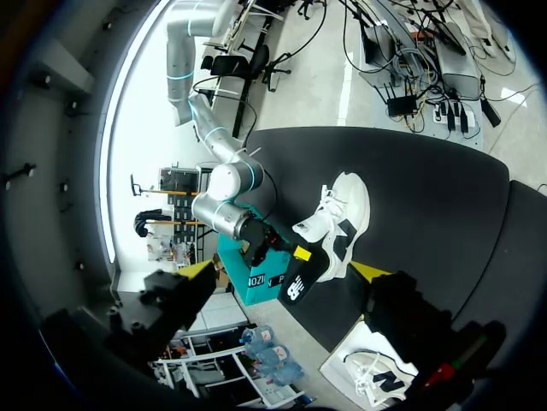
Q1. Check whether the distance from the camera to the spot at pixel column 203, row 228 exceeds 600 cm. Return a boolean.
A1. False

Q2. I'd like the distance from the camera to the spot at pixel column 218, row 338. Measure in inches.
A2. 83.3 in.

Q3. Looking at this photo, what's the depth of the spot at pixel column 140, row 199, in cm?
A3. 252.4 cm.

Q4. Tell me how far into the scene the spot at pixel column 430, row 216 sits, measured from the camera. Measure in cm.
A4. 27.0 cm.

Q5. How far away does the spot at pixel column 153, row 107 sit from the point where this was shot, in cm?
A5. 217.4 cm.

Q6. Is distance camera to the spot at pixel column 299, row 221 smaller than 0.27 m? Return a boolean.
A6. False

